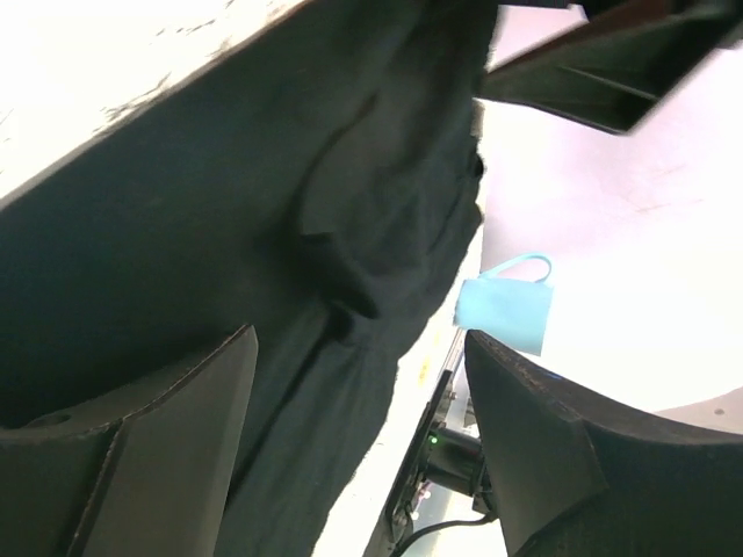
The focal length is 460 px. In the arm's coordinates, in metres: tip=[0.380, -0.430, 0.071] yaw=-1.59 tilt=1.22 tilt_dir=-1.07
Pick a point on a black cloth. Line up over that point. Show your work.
Black cloth: pixel (290, 197)
Where the gripper would land: (253, 314)
Error right in the picture ≈ 0.025 m
Error up in the picture ≈ 0.037 m
Picture right, in the arm's axes = (cos(yaw), sin(yaw)) = (cos(-1.59), sin(-1.59)) = (-0.019, -1.000)
Picture up, in the arm's axes = (-sin(yaw), cos(yaw)) = (1.000, -0.019)
Move = error right × picture right + error up × picture up = 0.025 × (-0.019, -1.000) + 0.037 × (1.000, -0.019) = (0.037, -0.026) m
New position = tip + move = (0.380, -0.430) + (0.037, -0.026) = (0.417, -0.456) m
Distance to move = √(0.037² + (-0.026)²) = 0.045 m
Lined up before the move (within 0.02 m)? 0.045 ≥ 0.02, so no
